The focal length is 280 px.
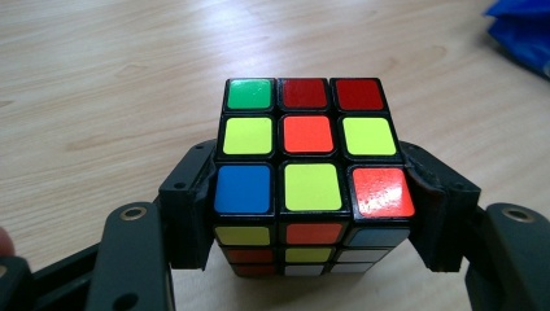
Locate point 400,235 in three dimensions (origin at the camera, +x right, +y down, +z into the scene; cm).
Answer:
(3.3, 2.1, 7.4)

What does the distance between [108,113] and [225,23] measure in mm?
117

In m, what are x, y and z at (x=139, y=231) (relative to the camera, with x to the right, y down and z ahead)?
(-0.030, 0.017, 0.062)

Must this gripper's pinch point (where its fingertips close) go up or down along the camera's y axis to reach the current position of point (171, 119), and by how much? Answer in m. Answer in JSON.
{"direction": "up", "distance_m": 0.029}

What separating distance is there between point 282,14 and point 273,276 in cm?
20.7

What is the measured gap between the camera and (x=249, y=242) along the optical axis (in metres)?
0.08

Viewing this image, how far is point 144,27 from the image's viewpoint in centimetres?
22.6

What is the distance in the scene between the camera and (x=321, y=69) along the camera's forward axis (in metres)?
0.19

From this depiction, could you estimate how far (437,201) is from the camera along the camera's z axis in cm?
6.9

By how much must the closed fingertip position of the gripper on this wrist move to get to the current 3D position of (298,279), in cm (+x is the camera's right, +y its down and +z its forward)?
(0.0, 4.3, 0.2)

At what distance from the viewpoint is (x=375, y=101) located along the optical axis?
0.300ft

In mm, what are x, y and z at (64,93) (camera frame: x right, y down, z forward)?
(-137, -40, 182)

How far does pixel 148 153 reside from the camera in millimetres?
153

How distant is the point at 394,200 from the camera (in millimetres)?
74

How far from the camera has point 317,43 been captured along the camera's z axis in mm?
211

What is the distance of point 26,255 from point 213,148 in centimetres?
10.5

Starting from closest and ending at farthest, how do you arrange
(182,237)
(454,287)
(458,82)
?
(182,237)
(454,287)
(458,82)

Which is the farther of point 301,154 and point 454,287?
point 454,287

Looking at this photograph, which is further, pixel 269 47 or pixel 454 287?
pixel 269 47

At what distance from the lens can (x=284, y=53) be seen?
20.4 centimetres

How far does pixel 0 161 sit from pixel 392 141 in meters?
0.20

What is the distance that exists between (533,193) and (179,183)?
0.17 meters

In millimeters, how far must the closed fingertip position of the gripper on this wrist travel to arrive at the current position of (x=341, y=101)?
36

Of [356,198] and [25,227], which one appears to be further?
[25,227]

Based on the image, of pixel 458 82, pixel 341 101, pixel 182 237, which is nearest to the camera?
pixel 182 237

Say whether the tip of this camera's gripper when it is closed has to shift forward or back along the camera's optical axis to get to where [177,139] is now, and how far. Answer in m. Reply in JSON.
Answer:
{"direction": "forward", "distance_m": 0.045}

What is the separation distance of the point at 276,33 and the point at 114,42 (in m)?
0.12
